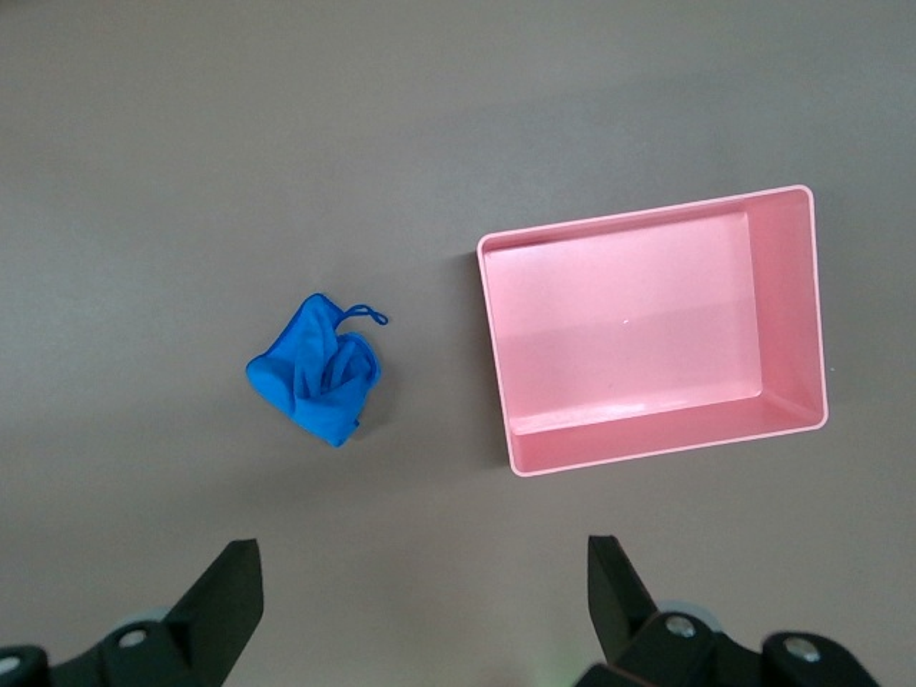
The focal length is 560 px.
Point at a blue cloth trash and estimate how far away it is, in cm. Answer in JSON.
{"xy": [317, 372], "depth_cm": 58.6}
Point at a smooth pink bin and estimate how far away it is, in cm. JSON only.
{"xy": [653, 329], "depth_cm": 63.1}
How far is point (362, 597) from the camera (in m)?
0.677
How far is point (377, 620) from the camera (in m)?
0.681
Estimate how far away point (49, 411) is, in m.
0.638
